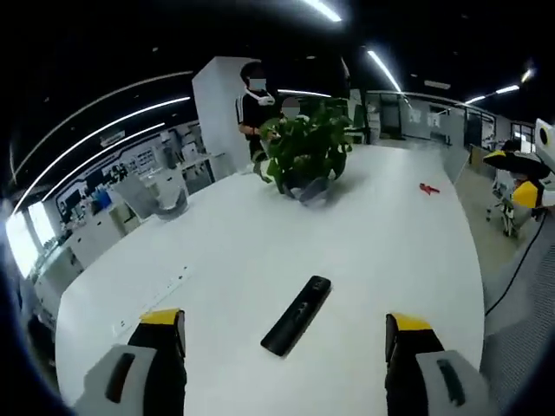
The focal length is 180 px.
**What distance separates the leafy green potted plant at column 305, row 154 from the camera in cm? Number only.**
56.3

**How far off is the white pillar at column 216, row 107 from whoever took this picture in cm? Number only.**
180.5

**Which is farther from the spot the photo was taken from, the white table at column 381, row 252 or point column 227, row 138?**
point column 227, row 138

**Please report the distance between the lens and point column 168, row 287. Give it in cm. Number only.**
33.5

**Depth to point column 301, row 272, please. Give it in cm. Number only.**
32.7

**Would you say point column 415, row 164 lies more than 200 centimeters from where the camera is? Answer yes or no.**
No.

